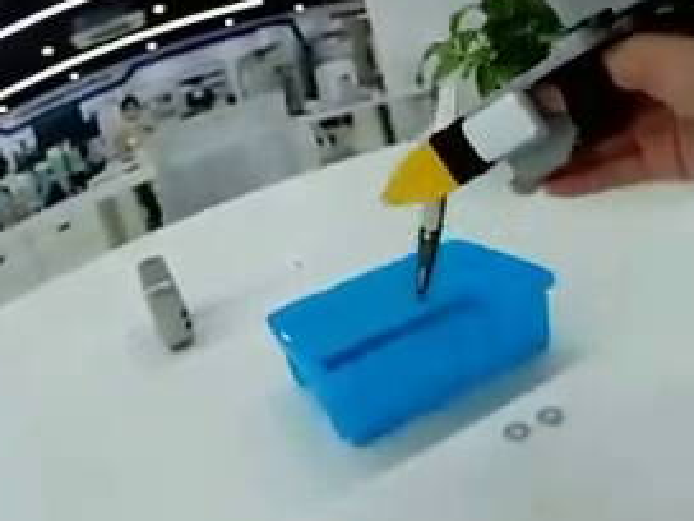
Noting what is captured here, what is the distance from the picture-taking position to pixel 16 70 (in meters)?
4.30

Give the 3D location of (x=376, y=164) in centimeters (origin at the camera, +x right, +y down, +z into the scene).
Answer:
(5.7, -19.2, 106.2)

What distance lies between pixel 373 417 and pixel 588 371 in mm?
142

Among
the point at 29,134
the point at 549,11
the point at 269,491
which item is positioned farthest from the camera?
the point at 29,134

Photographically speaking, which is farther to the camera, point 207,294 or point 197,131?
point 197,131

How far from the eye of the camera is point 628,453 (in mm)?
239

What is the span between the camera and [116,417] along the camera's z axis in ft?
1.37

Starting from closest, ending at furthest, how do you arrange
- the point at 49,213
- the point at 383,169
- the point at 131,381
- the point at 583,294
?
the point at 583,294 → the point at 131,381 → the point at 383,169 → the point at 49,213

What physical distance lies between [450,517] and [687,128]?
0.22m

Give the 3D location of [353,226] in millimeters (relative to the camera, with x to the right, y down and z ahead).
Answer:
(8, -46, 718)

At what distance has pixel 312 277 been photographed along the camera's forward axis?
0.58 metres

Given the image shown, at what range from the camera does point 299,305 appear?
388mm

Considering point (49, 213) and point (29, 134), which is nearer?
point (49, 213)

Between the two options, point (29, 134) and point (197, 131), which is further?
point (29, 134)

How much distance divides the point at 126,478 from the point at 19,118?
529.1 centimetres

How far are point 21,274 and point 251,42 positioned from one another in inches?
130.12

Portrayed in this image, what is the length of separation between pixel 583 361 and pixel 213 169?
1.51 m

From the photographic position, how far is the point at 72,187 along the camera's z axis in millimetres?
4619

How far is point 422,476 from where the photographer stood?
0.887ft

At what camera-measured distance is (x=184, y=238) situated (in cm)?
92.3

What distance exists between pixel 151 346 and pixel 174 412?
153mm

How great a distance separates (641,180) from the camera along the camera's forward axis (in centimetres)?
23.3

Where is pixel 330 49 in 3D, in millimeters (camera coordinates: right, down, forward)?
(-179, -1948, 4683)
